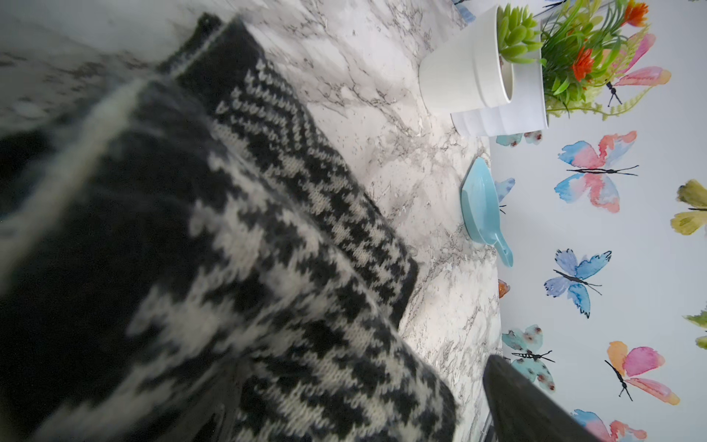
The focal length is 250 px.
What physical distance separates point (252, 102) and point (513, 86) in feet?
1.070

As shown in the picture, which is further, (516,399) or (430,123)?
(430,123)

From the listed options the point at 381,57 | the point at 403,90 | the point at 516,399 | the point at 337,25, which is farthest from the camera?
the point at 403,90

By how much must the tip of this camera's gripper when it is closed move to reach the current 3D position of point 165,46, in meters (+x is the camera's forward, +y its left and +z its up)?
(0.017, 0.087, 0.126)

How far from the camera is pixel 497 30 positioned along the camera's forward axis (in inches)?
10.06

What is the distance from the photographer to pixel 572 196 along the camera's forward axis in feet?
1.777

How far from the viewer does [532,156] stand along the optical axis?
582 mm

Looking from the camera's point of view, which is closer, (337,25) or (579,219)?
(337,25)

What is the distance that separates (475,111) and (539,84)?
74 millimetres

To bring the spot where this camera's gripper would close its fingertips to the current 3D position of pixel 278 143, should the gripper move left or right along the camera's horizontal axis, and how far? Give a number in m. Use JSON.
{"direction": "left", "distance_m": 0.036}

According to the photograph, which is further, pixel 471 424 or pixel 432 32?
pixel 471 424

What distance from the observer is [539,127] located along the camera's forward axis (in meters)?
0.342

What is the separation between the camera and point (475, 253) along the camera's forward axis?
0.467 meters

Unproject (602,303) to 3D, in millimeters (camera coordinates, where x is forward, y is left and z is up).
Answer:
(529, -527, -158)

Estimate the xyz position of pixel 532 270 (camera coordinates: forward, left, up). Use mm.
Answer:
(607, -430, -105)

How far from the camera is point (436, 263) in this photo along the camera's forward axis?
330 millimetres

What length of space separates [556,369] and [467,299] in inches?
15.88

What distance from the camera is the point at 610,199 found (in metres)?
0.504

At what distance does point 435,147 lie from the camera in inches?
13.20

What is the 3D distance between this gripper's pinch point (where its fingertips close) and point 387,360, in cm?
1.6

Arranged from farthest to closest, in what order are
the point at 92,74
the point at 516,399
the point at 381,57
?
the point at 381,57 > the point at 92,74 > the point at 516,399

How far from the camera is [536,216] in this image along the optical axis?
0.589 meters

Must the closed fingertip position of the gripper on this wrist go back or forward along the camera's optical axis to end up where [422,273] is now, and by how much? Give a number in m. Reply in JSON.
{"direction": "forward", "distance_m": 0.201}

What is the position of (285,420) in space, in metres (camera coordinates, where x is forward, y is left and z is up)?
(0.062, 0.018, -0.046)

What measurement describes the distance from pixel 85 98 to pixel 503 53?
34.0cm

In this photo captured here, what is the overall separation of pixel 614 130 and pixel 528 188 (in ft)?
0.560

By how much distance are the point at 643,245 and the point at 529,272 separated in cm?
19.8
